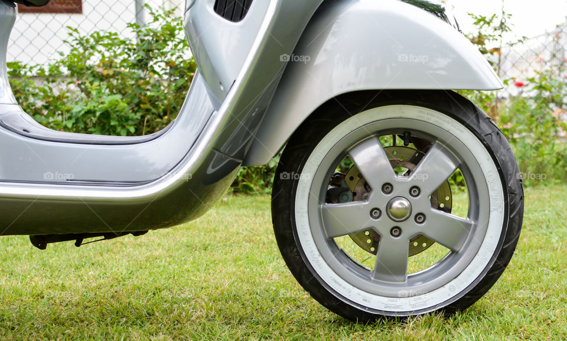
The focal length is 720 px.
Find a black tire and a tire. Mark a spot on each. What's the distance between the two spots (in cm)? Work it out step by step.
Black tire: pixel (351, 110), depth ≈ 133.5 cm
Tire: pixel (394, 210), depth ≈ 133.8 cm
Gap across the image ≈ 20.2 cm
Depth gap = 133.8 − 133.5 = 0.3 cm
Distance = √(gap across the image² + depth gap²) = √(20.2² + 0.3²) = 20.2 cm
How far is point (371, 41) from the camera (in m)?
1.279
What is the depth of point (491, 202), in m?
1.339
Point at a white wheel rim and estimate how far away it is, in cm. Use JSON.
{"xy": [419, 298], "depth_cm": 136.2}
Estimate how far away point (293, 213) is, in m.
1.349
